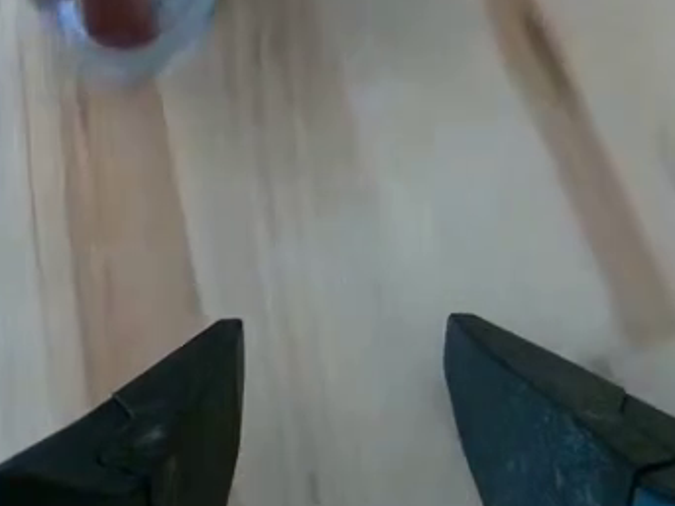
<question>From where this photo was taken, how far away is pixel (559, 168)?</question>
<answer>0.128 metres.</answer>
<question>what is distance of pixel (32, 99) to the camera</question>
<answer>0.161 metres.</answer>
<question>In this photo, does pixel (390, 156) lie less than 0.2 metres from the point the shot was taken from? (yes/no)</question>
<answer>Yes.</answer>
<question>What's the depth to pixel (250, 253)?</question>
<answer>0.136 metres.</answer>
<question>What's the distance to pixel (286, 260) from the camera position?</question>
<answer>0.134 metres.</answer>
